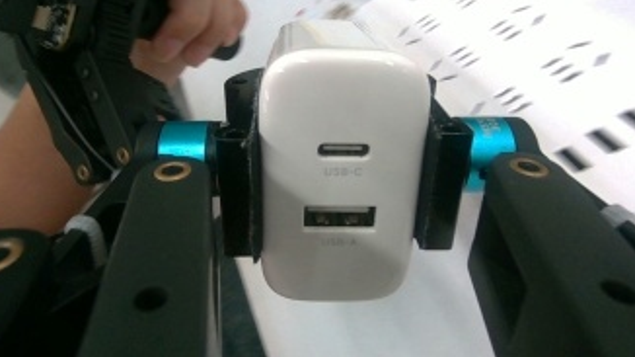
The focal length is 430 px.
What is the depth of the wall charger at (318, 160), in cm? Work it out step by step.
Real size ≈ 3.2 cm
Endpoints: (261, 160), (421, 162)
Size in the image = √((421 - 261)² + (162 - 160)²) = 160 px
Distance from the camera = focal length × real size / size in the image = 430 × 3.2 / 160 = 8.6 cm
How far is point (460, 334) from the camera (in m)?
0.180
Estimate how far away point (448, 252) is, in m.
0.203
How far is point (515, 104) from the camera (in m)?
0.197
